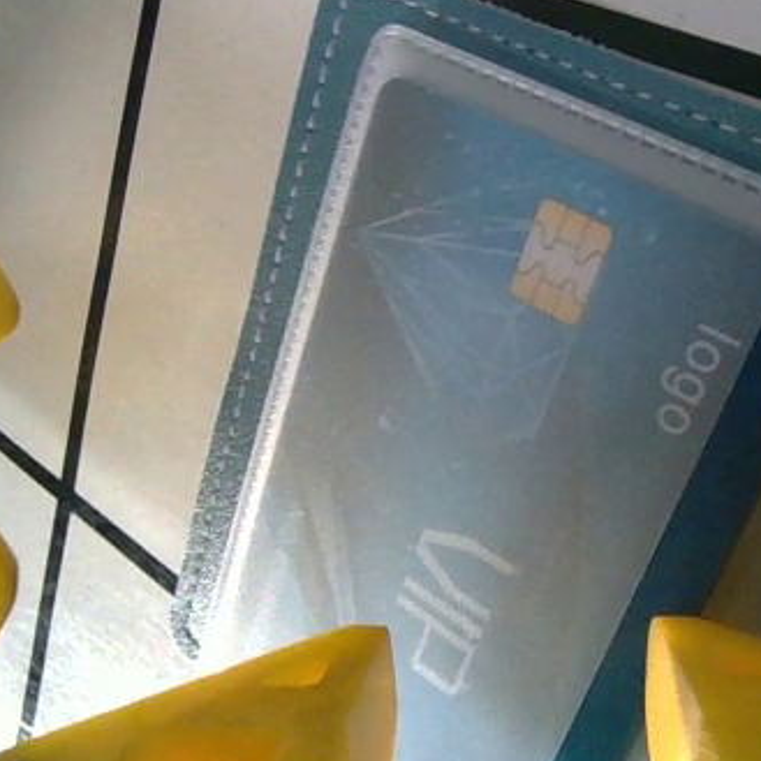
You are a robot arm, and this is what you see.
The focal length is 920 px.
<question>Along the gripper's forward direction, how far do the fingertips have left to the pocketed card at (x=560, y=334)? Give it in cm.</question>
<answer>about 1.5 cm</answer>
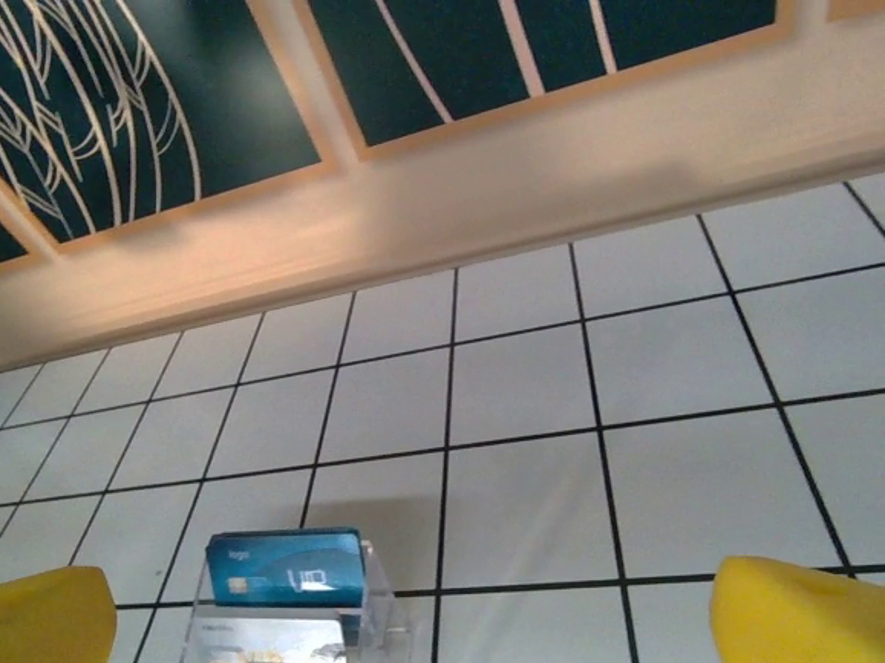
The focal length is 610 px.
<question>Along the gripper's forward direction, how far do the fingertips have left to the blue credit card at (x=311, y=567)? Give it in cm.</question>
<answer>about 16.1 cm</answer>
